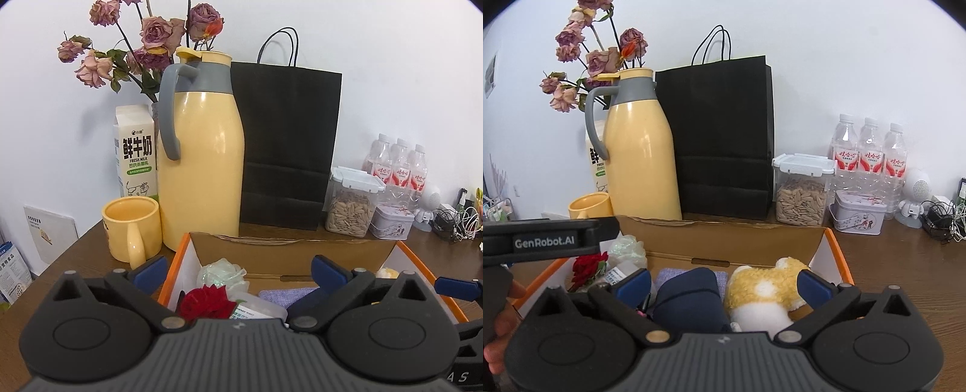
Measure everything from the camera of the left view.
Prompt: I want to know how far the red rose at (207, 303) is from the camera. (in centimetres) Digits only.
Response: 18.0

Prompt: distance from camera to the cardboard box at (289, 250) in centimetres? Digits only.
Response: 29.6

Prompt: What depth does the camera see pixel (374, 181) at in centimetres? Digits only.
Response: 41.4

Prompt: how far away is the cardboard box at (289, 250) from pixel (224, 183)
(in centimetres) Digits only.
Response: 13.4

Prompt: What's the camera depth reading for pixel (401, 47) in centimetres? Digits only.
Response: 37.3

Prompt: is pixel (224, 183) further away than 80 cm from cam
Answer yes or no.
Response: no

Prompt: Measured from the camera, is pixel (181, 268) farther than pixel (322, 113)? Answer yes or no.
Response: no

